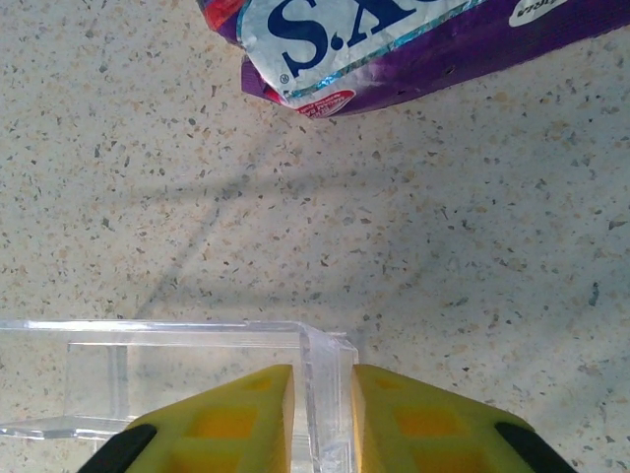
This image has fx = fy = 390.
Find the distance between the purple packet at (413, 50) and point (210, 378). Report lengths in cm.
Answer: 14.1 cm
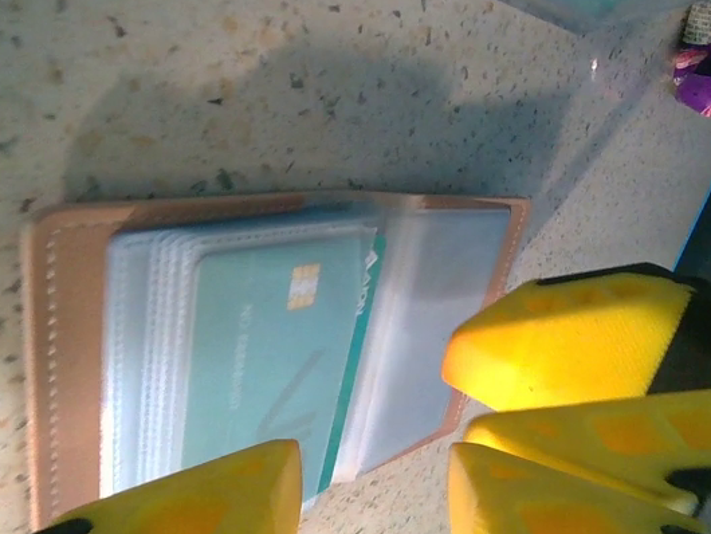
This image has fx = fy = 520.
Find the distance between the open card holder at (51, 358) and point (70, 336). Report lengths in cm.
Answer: 0.5 cm
